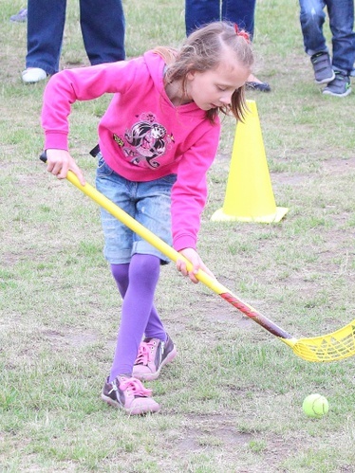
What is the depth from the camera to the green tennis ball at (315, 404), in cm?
579.2
